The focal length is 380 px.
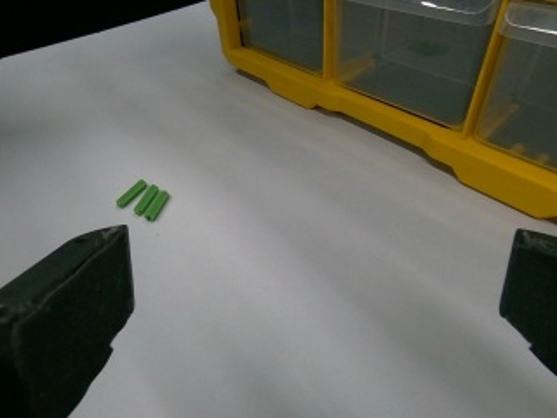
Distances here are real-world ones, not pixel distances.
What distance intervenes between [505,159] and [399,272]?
0.096m

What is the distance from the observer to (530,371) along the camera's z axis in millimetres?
157

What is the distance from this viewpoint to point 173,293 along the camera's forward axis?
20.2 cm

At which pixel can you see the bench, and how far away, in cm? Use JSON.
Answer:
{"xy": [301, 288], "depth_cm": 19.7}

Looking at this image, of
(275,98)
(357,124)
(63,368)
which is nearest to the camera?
(63,368)

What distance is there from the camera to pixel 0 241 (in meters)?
0.243

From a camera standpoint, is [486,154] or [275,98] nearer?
[486,154]

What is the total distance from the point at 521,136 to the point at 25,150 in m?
0.371

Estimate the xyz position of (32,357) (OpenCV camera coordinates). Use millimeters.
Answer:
(-37, 22, 56)

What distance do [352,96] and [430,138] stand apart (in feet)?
0.237

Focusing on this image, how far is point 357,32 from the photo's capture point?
26.5 cm

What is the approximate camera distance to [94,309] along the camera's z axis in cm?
7.2

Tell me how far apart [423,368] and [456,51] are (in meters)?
0.175

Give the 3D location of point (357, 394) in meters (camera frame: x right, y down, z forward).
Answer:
(0.033, 0.077, 0.157)

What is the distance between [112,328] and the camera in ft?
0.259

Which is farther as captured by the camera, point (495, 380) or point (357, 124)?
point (357, 124)

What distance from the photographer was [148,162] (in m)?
0.292

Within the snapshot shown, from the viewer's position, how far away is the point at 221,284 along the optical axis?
0.667 ft
